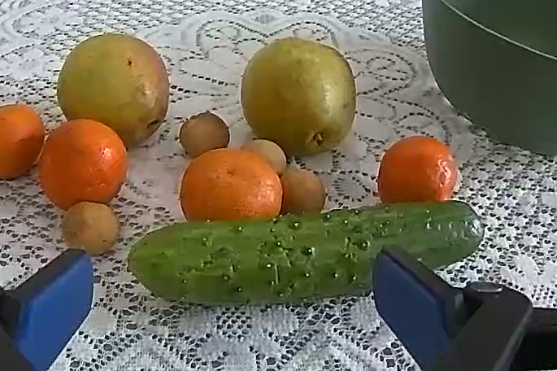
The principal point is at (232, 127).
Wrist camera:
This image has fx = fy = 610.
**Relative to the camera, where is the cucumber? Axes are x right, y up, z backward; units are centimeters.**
(2.5, -5.7, -24.1)

